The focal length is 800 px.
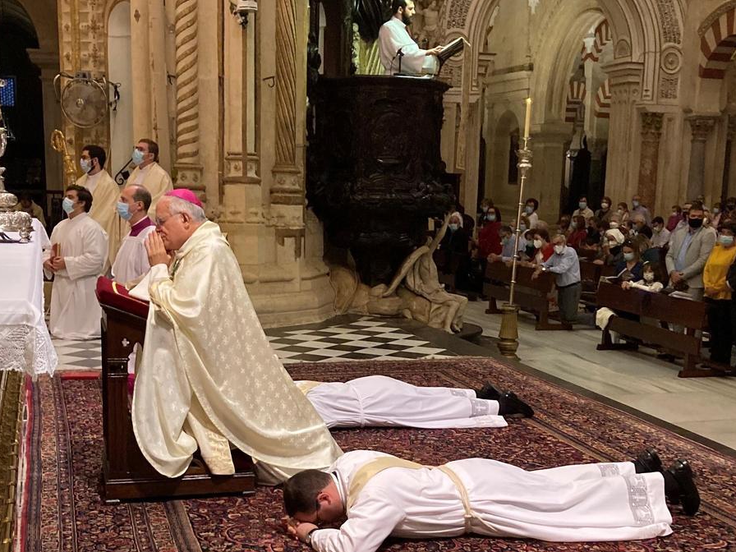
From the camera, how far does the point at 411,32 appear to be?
14938mm

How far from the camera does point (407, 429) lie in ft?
16.2

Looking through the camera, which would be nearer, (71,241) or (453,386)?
(453,386)

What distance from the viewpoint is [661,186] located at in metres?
17.1

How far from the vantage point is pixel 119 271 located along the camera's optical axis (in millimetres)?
6810

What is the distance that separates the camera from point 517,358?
316 inches

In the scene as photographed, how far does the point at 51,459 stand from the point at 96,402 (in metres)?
1.11

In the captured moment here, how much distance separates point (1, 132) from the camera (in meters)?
3.59

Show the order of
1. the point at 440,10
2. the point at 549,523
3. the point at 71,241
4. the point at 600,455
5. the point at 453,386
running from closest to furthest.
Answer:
the point at 549,523, the point at 600,455, the point at 453,386, the point at 71,241, the point at 440,10

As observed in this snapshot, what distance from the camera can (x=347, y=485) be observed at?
3.30 metres

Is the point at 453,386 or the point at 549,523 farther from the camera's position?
the point at 453,386

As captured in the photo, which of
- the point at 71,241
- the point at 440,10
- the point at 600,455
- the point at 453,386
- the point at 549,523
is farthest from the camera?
the point at 440,10

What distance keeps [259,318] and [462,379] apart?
266 cm

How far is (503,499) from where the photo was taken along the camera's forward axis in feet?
11.2

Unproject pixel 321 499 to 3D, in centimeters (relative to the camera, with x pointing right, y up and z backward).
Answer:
(-19, -91, -323)

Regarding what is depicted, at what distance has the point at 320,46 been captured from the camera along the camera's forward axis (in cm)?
1022

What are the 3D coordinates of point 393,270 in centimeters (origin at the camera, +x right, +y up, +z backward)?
(30, 6, -945)

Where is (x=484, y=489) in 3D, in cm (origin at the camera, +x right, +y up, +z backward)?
(50, -91, -341)

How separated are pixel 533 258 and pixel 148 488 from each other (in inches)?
354

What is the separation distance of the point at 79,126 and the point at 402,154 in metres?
4.08

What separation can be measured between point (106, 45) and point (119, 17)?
42 centimetres

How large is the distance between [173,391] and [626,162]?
15.4 metres

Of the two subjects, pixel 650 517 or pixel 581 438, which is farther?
pixel 581 438
